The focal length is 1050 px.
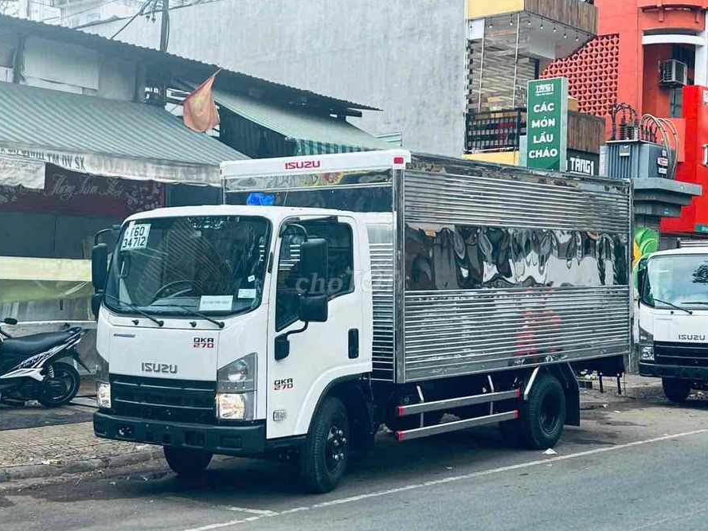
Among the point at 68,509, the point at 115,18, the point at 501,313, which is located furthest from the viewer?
the point at 115,18

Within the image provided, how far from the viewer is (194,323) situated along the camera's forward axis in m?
8.29

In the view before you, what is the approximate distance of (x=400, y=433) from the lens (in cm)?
972

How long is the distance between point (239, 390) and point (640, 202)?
16.0 metres

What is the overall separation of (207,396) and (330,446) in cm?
135

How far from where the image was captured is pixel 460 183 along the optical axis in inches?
403

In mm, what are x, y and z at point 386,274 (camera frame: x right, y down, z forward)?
(295, 79, 9509)

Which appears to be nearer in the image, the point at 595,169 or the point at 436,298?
the point at 436,298

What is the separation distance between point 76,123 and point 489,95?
1138 centimetres

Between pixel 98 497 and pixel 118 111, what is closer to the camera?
pixel 98 497

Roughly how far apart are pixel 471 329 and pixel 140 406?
348 centimetres

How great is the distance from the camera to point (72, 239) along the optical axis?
1557 centimetres

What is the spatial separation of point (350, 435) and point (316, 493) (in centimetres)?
82

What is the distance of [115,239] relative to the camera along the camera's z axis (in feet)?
31.0

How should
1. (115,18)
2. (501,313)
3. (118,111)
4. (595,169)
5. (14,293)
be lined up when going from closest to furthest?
(501,313) < (14,293) < (118,111) < (595,169) < (115,18)

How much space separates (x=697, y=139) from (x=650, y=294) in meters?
11.3

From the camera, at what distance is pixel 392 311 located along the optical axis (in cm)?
946

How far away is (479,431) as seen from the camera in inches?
519

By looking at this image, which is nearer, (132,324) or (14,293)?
(132,324)

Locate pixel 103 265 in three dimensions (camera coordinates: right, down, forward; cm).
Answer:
(-213, 0, 895)

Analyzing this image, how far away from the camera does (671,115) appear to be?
2971cm

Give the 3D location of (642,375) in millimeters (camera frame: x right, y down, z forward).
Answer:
(4660, 1777, 16987)

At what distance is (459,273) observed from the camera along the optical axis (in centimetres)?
1025
